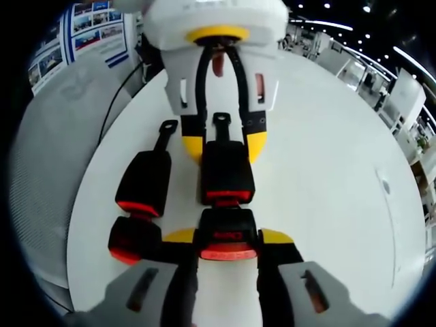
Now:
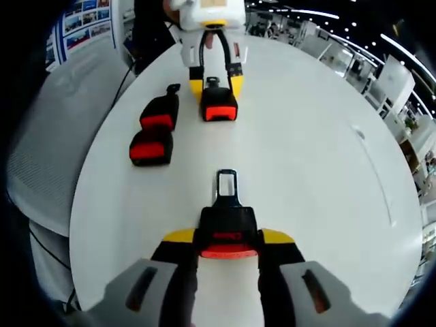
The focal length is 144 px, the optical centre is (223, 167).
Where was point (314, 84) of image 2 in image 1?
[341, 117]
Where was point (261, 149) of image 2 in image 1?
hidden
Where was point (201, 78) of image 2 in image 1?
[200, 131]
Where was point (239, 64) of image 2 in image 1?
[262, 113]
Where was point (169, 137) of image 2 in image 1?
[154, 239]
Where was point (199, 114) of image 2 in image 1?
[198, 187]
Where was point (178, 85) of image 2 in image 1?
[175, 123]
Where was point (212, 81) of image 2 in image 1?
[221, 121]
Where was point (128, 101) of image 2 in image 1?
[115, 140]
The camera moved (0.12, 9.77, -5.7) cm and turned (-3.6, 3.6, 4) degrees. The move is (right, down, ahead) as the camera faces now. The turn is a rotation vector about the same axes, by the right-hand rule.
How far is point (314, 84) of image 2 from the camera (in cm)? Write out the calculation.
In image 1: (341, 117)
Lens distortion: too large to triangulate
Depth ≈ 35.9 cm
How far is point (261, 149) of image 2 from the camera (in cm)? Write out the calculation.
In image 1: hidden, so can't triangulate
Depth ≈ 18.5 cm
